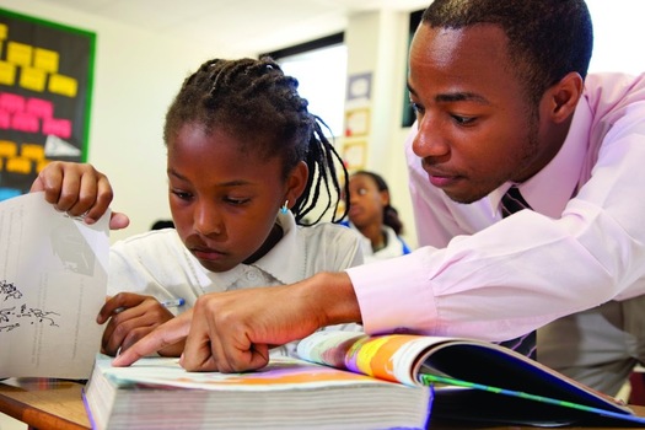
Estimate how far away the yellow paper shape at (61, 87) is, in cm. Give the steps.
Edges: (48, 81), (77, 88)
Physical size ≈ 19.7 cm
Size in the image = √((77 - 48)² + (88 - 81)²) = 30 px
Focal length ≈ 710 px
Depth = focal length × physical size / size in the image = 710 × 19.7 / 30 = 466.2 cm
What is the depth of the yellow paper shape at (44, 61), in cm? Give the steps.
Edges: (33, 60), (59, 60)
Physical size ≈ 16.5 cm
Size in the image = 59 - 33 = 26 px
Depth = focal length × physical size / size in the image = 710 × 16.5 / 26 = 450.6 cm
